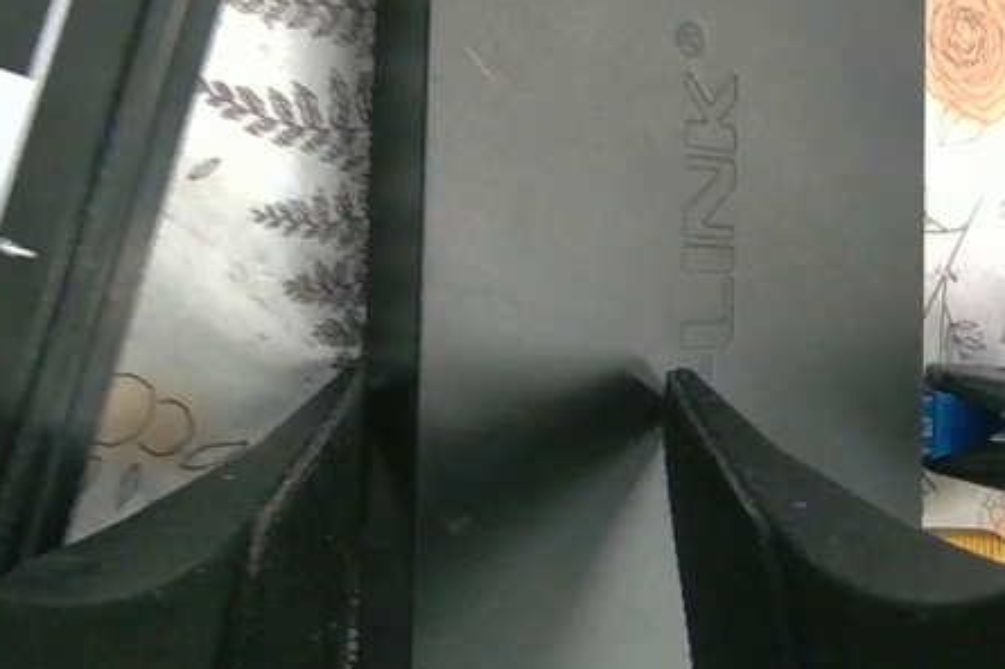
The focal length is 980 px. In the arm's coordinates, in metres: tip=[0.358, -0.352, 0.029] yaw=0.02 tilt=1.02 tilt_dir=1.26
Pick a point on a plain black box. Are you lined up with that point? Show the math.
Plain black box: at (644, 195)
Where the gripper would land if lowered vertically: (525, 378)
Offset right in the image ~ 0.016 m
Offset up in the image ~ 0.029 m
Image right, in the arm's axes = (cos(yaw), sin(yaw)) = (cos(0.02), sin(0.02)) = (1.000, 0.020)
Image up, in the arm's axes = (-sin(yaw), cos(yaw)) = (-0.020, 1.000)
Move = offset right * image right + offset up * image up = 0.016 * (1.000, 0.020) + 0.029 * (-0.020, 1.000) = (0.015, 0.029) m
Target = tip + move = (0.358, -0.352) + (0.015, 0.029) = (0.373, -0.323) m
Length of the move = sqrt(0.015**2 + 0.029**2) = 0.033 m
Lined up (within 0.02 m)? 0.033 >= 0.02, so no
